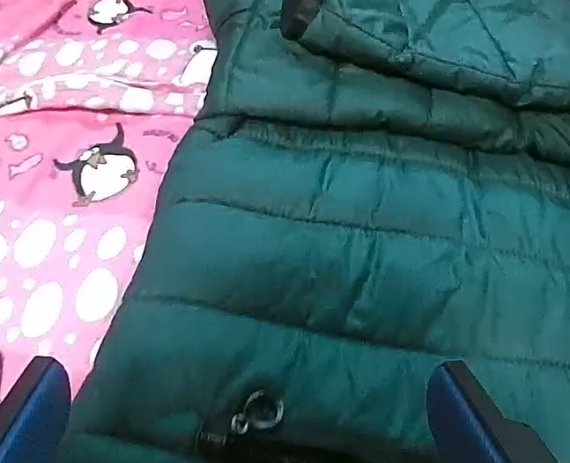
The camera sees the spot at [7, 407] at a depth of 3.5 in.
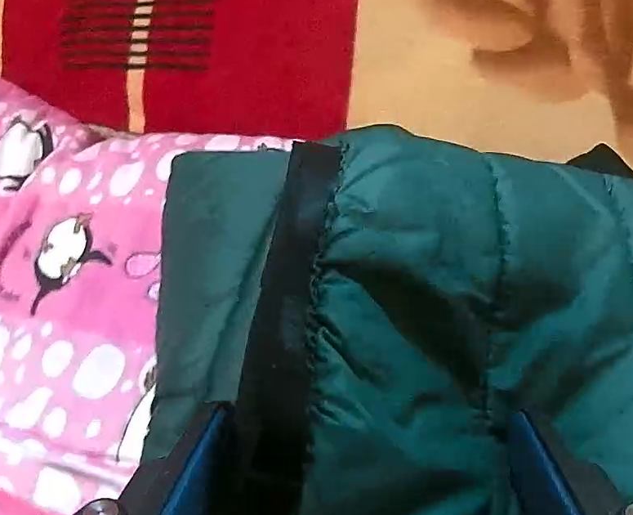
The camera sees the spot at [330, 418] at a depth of 3.7 in.
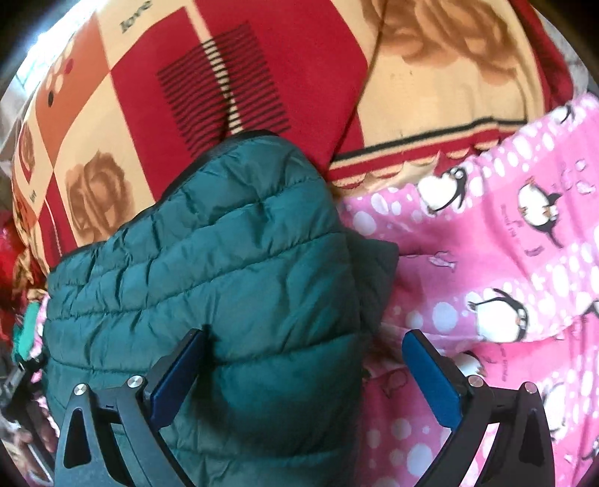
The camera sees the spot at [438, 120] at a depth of 6.0 in.
